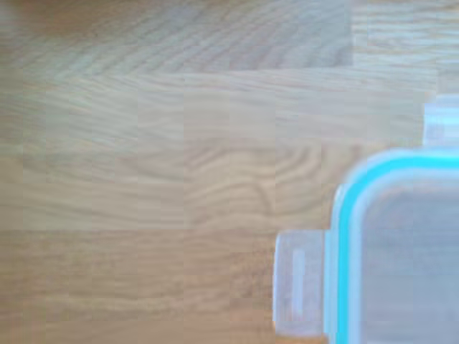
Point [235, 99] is 0 inches above the tabletop.
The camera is 10 inches above the tabletop.
